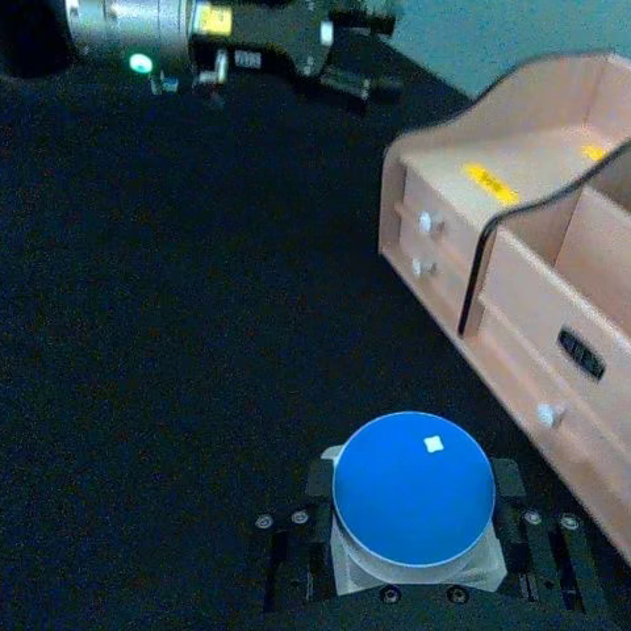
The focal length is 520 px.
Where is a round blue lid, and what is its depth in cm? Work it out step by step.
Location: (413, 479)
Edges: (334, 489), (494, 489)
Span in pixels = 494 - 334 = 160 px
Physical span ≈ 4.7 cm
Distance from the camera = focal length × physical span / span in pixels = 520 × 4.7 / 160 = 15.3 cm
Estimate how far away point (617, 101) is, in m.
0.384
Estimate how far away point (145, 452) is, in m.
0.268
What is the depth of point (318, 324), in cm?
34.6
